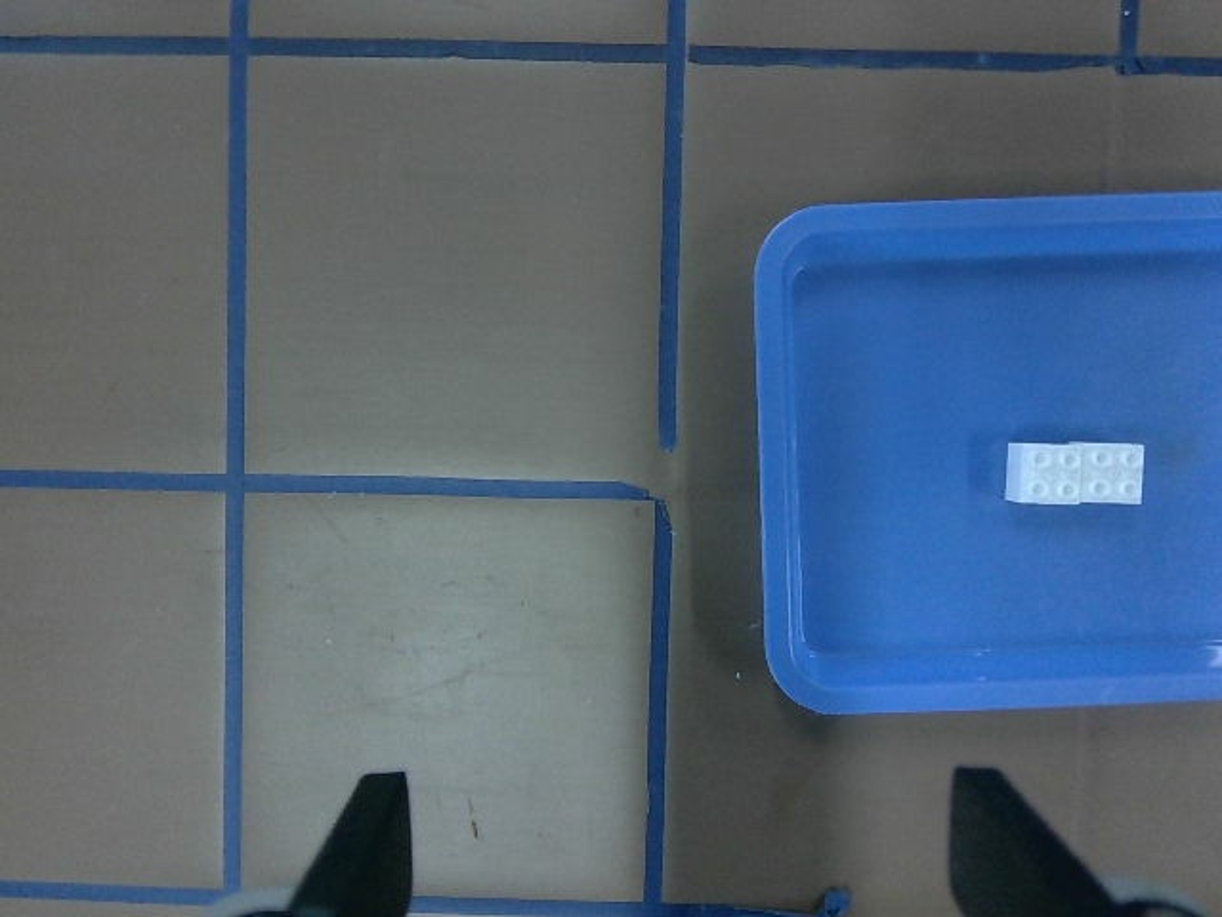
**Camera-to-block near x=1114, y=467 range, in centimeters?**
47.1

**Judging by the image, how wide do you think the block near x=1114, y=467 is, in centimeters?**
3.2

